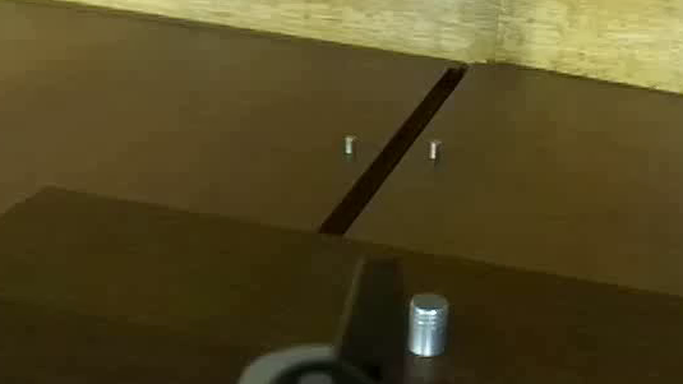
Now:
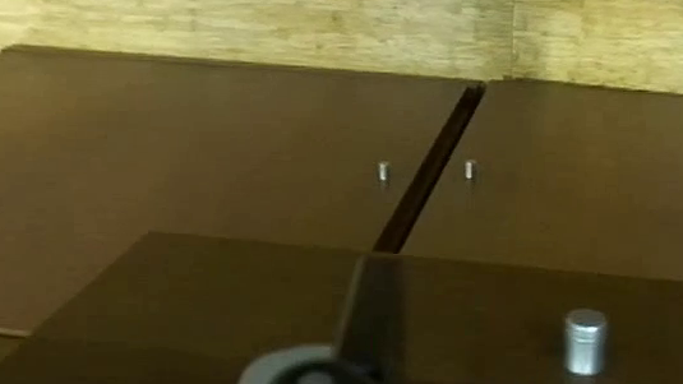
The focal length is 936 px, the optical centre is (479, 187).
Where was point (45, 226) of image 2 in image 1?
[7, 174]
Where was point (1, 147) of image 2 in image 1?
out of view
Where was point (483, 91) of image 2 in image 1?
[463, 73]
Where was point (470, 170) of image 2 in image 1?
[434, 151]
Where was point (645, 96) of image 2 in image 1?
[625, 90]
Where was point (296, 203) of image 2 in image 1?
[259, 170]
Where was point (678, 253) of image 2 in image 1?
[627, 247]
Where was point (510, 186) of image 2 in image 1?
[472, 169]
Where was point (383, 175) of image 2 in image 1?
[349, 149]
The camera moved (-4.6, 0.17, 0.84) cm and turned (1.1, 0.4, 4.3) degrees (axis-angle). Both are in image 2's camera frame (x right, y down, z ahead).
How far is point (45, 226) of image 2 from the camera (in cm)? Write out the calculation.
Same point in image 1: (7, 174)
Lens distortion: small
Without the rotation = (7, 174) rotated by (-1.1, -0.4, -4.3) degrees = (0, 228)
Parallax in x = 0 - 45 = -45 px
Pixels from centre = 0 - 479 = -479 px
Depth = (focal length * move right - pixels from centre * move ahead) / parallax = (936 * (-4.6) - (-479) * 0.84) / (-45) = (-4305.6 - (-402.36)) / (-45) = -3903.24 / (-45) = 86.7 cm
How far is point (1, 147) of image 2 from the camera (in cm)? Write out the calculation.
Same point in image 1: out of view, so can't triangulate
Depth by eye ~ 103.8 cm
